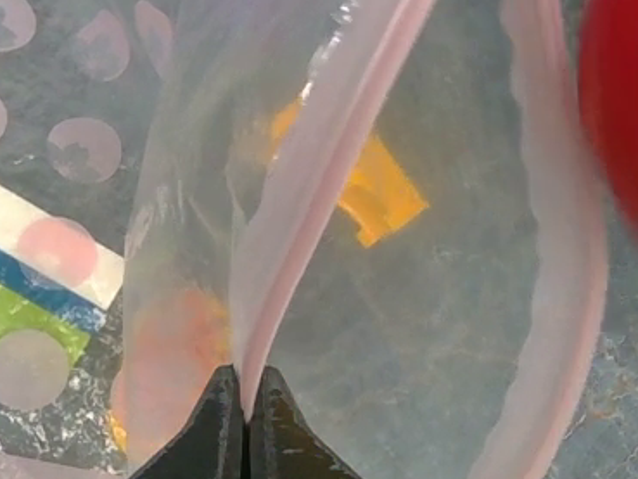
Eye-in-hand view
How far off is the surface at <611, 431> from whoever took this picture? 33.6 centimetres
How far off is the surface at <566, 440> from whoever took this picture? 32.8 centimetres
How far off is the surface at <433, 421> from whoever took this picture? 31.0 centimetres
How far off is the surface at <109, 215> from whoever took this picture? 28.6 centimetres
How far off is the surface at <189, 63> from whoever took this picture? 29.8 centimetres
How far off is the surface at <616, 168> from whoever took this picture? 11.6 centimetres
